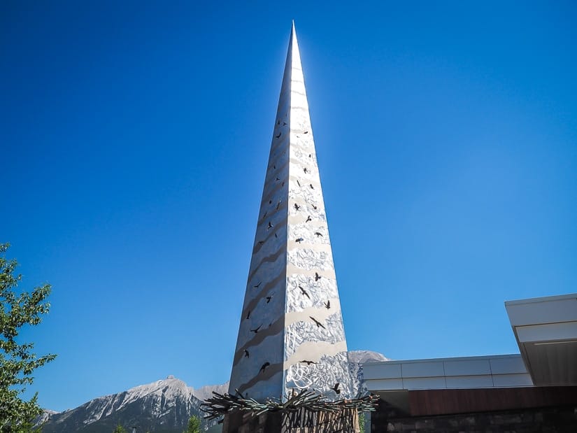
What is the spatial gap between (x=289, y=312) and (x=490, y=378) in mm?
6553

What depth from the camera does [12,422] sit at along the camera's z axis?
8.14 m

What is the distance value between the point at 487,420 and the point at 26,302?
36.2ft

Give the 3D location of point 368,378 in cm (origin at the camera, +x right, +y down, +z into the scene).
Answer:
(173, 348, 774)

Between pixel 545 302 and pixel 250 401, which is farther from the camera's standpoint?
pixel 545 302

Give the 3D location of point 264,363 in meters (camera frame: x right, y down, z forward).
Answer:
(-0.17, 1.03, 2.53)

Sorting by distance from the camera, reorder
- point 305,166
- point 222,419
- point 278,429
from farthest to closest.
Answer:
point 305,166 > point 222,419 > point 278,429

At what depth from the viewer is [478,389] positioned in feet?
23.9

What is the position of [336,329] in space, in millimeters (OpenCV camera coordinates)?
(388, 924, 2934)

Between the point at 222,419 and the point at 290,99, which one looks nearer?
the point at 222,419

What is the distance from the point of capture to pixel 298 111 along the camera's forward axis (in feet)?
15.0

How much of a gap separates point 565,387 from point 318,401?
7400 mm

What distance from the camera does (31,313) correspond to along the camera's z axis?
9227 millimetres

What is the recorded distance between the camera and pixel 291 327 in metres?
2.61

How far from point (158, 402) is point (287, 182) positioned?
3204 inches

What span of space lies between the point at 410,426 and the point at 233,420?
660 cm

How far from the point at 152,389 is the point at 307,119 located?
84.2 m

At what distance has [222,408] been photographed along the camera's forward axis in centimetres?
235

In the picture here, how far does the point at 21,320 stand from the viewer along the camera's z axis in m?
8.99

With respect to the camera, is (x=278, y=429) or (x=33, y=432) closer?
(x=278, y=429)

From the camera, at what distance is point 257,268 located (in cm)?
335

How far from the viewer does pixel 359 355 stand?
53.0 meters

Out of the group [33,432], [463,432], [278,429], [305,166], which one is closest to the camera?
[278,429]
